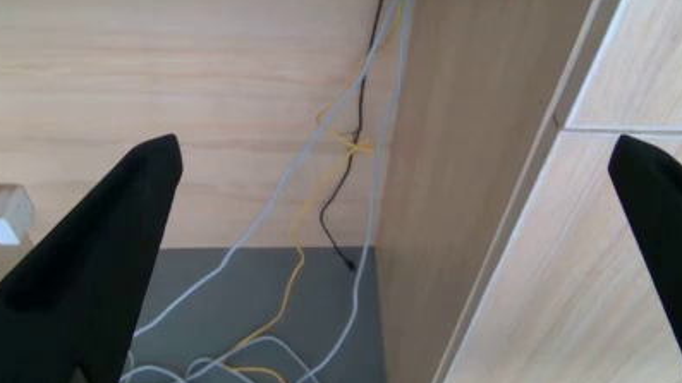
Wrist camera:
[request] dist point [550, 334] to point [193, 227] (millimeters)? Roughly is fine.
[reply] 787 mm
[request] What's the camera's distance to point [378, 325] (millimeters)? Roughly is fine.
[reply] 1113 mm
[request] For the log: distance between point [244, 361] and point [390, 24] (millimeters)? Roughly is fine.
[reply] 661 mm
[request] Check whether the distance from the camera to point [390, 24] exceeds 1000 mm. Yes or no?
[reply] No
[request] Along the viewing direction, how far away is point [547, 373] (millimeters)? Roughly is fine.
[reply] 646 mm
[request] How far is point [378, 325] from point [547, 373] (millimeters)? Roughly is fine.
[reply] 498 mm
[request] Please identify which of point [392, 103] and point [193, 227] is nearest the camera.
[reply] Point [392, 103]
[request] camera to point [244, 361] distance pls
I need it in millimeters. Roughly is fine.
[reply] 1066 mm
